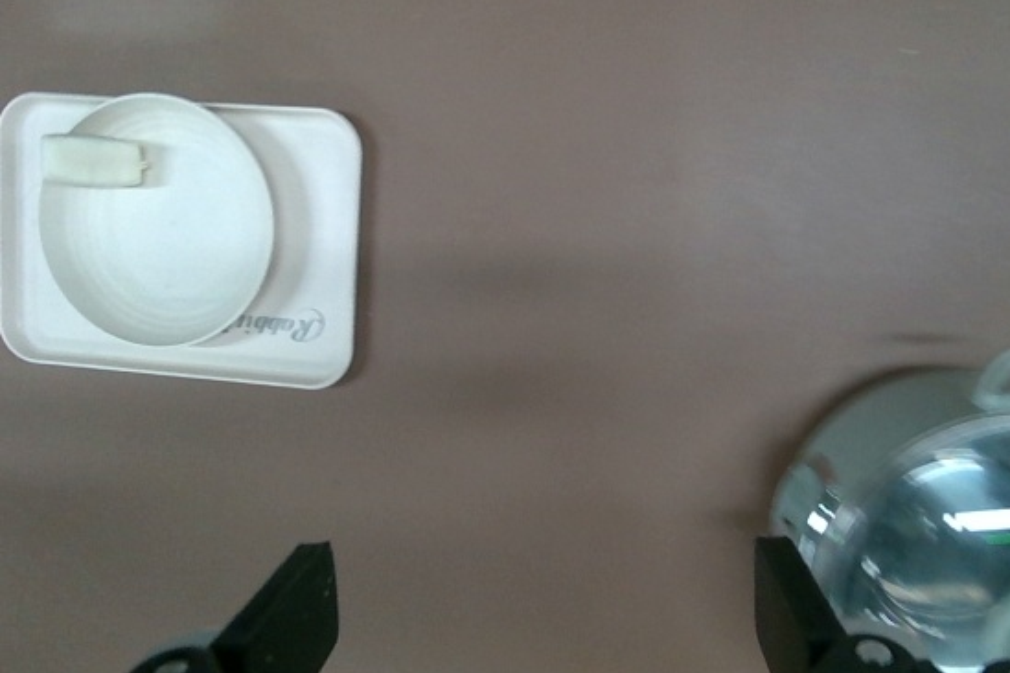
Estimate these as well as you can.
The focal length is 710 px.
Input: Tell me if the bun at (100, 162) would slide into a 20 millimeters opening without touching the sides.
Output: No.
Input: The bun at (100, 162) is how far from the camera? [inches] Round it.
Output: 22 inches.
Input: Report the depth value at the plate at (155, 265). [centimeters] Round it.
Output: 58 centimeters.
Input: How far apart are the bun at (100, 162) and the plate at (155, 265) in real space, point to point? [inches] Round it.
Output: 4 inches.
